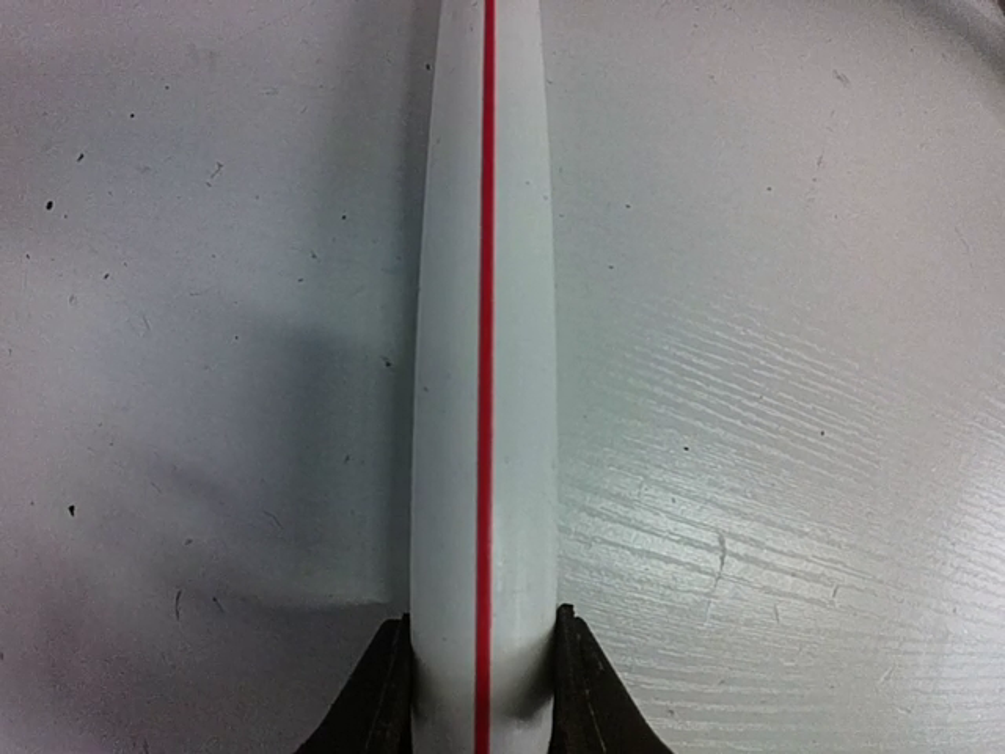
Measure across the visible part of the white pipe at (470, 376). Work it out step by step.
Actual size ≈ 2.6 cm
Edge pixels: (416, 375), (554, 378)
Size in pixels = √((554 - 416)² + (378 - 375)²) = 138 px
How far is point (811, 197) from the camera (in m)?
0.120
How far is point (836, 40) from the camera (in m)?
0.136
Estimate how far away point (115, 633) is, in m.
0.095
